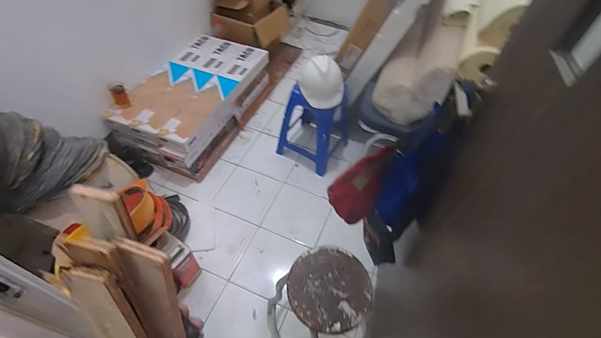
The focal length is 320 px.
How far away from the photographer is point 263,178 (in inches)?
70.88

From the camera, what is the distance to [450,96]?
0.719 metres

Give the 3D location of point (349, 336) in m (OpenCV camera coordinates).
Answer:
(0.195, 0.665, 1.248)

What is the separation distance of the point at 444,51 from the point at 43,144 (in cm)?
161.6

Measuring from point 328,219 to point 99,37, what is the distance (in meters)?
1.390

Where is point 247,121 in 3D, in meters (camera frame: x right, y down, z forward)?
(-0.343, -0.305, 2.029)

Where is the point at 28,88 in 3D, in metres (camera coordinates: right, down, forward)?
(-1.063, -0.315, 1.230)

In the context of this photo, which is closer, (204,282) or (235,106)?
(204,282)

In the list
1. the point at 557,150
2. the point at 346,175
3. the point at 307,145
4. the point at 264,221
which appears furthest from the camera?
the point at 307,145

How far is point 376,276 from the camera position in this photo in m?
1.443

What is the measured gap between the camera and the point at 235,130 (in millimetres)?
1949

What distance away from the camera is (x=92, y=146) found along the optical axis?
1.250 m

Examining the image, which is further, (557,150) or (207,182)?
(207,182)

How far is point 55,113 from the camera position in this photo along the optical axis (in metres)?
1.426

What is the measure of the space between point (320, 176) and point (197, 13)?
4.436ft

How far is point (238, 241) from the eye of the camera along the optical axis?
5.065 feet

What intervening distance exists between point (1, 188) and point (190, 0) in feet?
4.879

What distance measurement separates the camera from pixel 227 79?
1.865 m

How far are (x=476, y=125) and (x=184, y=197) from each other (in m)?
1.407

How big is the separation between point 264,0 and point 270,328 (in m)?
2.033

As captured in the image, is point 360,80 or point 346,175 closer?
point 346,175

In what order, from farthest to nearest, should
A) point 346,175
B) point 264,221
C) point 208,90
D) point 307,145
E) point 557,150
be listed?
point 307,145
point 208,90
point 264,221
point 346,175
point 557,150

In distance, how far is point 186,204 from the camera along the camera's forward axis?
1.621 metres
